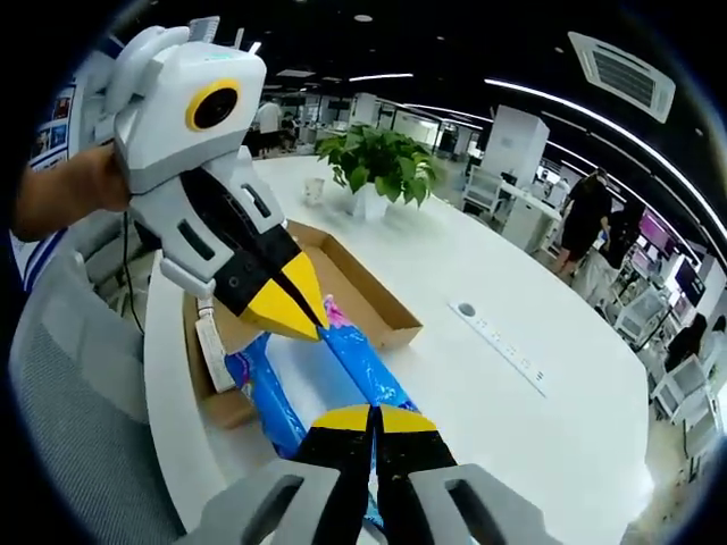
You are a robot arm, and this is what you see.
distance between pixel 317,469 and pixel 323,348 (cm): 9.2
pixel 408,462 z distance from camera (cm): 5.9
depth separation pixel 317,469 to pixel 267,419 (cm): 5.8
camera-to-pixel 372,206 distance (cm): 71.0
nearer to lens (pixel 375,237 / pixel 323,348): pixel 323,348
